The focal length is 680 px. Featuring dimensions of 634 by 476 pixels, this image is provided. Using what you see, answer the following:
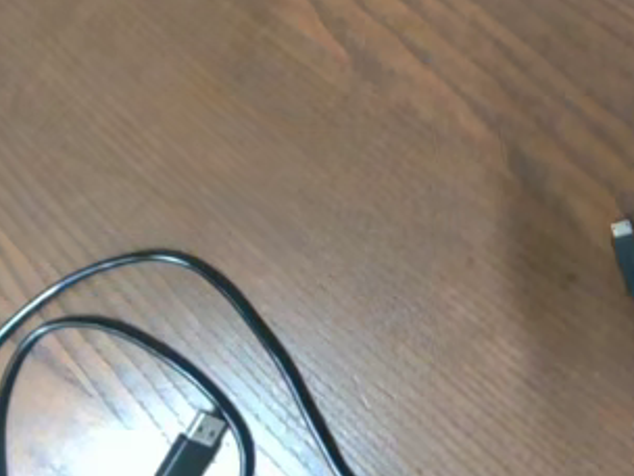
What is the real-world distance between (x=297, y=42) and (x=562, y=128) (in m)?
0.119

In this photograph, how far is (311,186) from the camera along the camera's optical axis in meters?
0.287

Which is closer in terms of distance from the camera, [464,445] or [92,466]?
[464,445]

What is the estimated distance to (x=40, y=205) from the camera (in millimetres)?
310

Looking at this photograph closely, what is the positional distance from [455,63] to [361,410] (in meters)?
0.147

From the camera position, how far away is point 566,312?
10.26 inches

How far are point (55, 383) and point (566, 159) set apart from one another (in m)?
0.233

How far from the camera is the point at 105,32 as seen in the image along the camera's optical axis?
1.049ft

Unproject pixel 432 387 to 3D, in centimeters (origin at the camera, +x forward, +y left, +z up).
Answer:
(26.5, -4.4, -5.7)

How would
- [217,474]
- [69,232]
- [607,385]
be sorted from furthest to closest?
[69,232] → [217,474] → [607,385]

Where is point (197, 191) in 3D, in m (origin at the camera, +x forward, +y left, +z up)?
(0.297, 0.053, 0.021)

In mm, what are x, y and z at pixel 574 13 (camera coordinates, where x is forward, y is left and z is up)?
(279, -107, 93)

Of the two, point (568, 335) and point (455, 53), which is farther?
point (455, 53)

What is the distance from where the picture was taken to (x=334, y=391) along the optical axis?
27.1cm

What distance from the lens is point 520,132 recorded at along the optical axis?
0.275m

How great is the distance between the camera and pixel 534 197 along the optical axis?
27.0 cm

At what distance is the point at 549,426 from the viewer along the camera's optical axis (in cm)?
25.5

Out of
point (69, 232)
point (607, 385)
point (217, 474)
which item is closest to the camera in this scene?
point (607, 385)

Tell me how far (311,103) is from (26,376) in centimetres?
17.4

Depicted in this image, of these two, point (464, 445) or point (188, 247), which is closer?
point (464, 445)

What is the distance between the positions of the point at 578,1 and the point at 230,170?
163 millimetres

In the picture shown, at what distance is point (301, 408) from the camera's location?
0.272 m

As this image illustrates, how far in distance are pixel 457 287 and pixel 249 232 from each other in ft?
0.292
